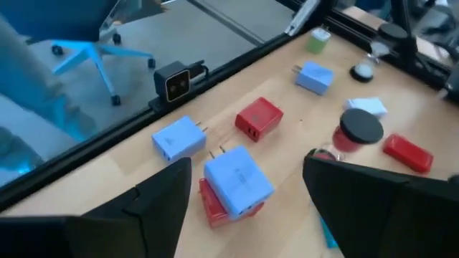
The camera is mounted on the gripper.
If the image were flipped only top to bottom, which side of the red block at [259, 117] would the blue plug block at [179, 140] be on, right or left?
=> left
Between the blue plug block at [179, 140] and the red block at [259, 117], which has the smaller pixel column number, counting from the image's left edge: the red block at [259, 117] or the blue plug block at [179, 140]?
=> the blue plug block
